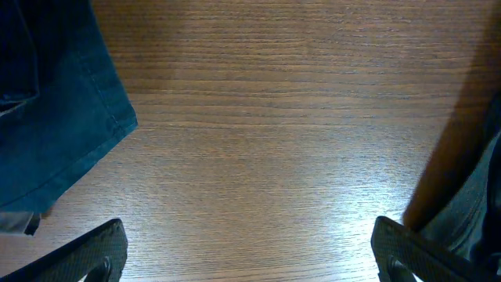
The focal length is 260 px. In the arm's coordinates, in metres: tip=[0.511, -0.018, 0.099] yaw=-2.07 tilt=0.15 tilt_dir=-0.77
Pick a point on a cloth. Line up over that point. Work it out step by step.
Cloth: pixel (68, 114)
Going straight down, the gripper lands at: (244, 144)
Error right in the image ≈ -0.085 m
Error up in the image ≈ 0.036 m
Image right, in the arm's axes = (cos(yaw), sin(yaw)) = (cos(-2.07), sin(-2.07)) = (-0.479, -0.878)
Image up, in the arm's axes = (-sin(yaw), cos(yaw)) = (0.878, -0.479)
Move = error right × image right + error up × image up = -0.085 × (-0.479, -0.878) + 0.036 × (0.878, -0.479) = (0.072, 0.057) m
New position = tip + move = (0.511, -0.018) + (0.072, 0.057) = (0.583, 0.039) m
Distance to move = √(0.072² + 0.057²) = 0.092 m
Lined up already (within 0.02 m)? 0.092 ≥ 0.02, so no
